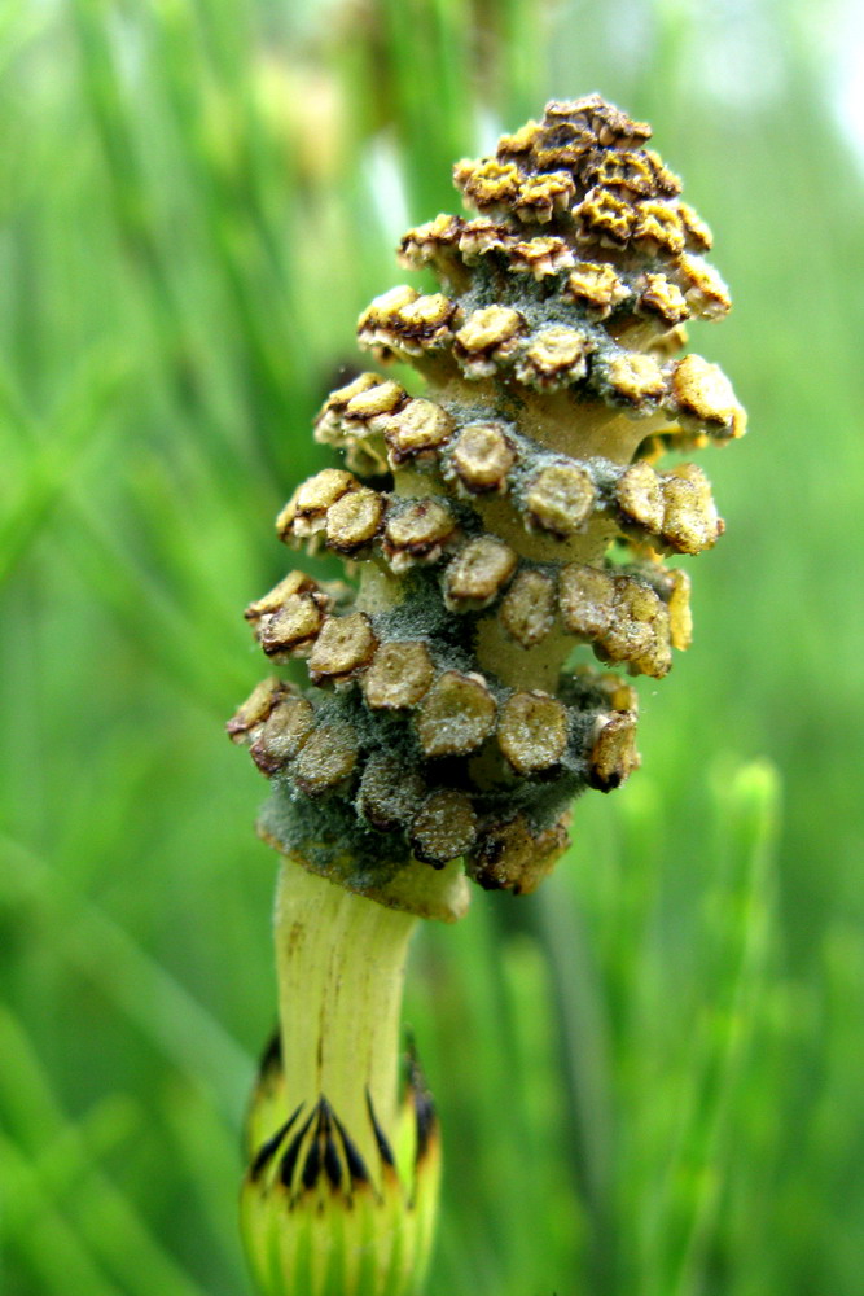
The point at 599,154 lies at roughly 60 mm from the camera.
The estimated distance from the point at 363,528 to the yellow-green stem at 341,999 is 17 mm.
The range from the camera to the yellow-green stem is 64 mm.
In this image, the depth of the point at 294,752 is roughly 61 mm.
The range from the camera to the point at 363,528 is 60 mm.
